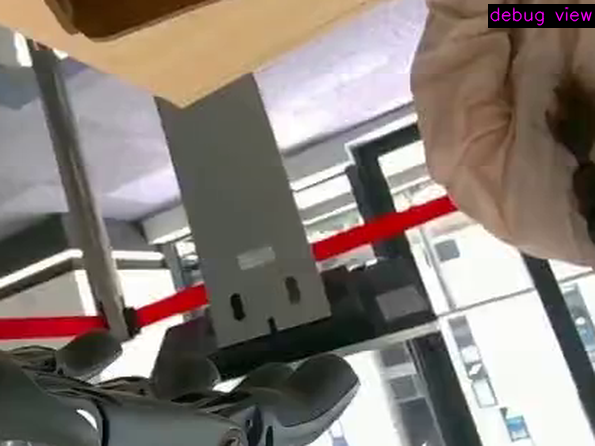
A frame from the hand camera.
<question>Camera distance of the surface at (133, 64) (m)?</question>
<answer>Close to 0.51m.</answer>
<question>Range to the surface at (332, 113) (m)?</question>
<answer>Depth: 3.46m.</answer>
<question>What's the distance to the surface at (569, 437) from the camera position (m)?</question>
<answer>Depth: 3.56m.</answer>
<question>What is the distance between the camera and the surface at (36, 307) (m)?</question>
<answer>I'd estimate 3.39m.</answer>
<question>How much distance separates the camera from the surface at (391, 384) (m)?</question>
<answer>Around 3.64m.</answer>
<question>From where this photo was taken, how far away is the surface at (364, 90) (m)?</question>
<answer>Looks like 3.30m.</answer>
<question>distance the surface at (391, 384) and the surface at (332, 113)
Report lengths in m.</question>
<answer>My estimate is 1.54m.</answer>
